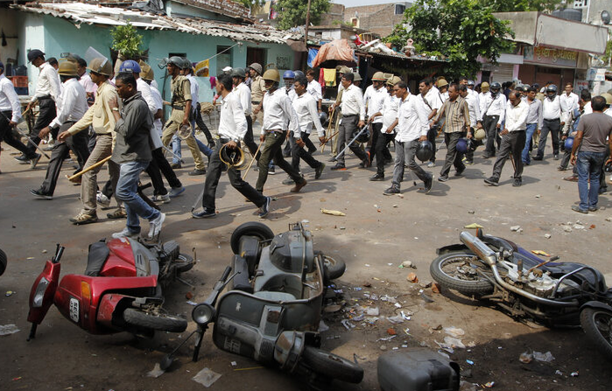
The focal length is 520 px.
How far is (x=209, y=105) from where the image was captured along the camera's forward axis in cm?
1478

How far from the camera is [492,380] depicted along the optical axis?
363cm

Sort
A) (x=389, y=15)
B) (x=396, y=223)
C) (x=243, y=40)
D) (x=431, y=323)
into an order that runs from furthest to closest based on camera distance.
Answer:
(x=389, y=15)
(x=243, y=40)
(x=396, y=223)
(x=431, y=323)

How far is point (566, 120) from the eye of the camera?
44.0 ft

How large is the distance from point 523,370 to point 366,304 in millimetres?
1405

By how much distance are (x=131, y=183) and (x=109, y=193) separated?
78.6 inches

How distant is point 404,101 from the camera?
346 inches

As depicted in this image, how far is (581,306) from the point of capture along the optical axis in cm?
396

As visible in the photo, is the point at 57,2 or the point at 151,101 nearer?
the point at 151,101

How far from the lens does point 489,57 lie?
57.7ft

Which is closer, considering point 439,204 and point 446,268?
point 446,268

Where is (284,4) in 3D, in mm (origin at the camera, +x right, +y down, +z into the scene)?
(-1532, -14004, 38579)

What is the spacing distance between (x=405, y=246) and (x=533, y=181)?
18.3 feet

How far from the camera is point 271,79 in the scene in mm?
7847

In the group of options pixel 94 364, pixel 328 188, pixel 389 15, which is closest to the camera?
pixel 94 364

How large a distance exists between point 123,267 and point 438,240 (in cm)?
404

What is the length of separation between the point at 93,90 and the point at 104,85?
426cm

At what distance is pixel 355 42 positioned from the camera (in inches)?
746

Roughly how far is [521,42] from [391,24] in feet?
64.9

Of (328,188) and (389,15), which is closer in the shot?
(328,188)

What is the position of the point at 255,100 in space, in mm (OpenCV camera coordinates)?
(-1232, -2320, 12783)

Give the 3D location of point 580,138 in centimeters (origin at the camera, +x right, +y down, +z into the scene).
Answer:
(430, -89, 811)

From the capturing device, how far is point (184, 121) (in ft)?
30.4
